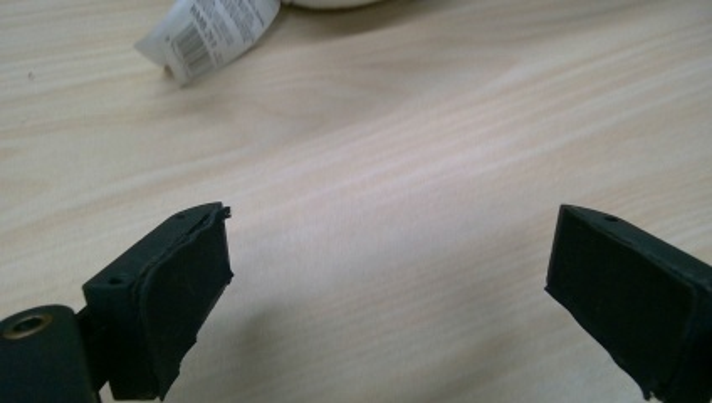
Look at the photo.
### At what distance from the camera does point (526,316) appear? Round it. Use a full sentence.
Point (526,316) appears at a camera distance of 11 centimetres.

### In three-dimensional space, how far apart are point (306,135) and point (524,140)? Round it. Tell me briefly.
Straight-line distance, point (306,135) to point (524,140): 9 centimetres.

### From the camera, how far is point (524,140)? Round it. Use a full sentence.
From the viewpoint of this photo, point (524,140) is 15 centimetres away.

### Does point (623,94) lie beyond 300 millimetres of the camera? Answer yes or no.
no

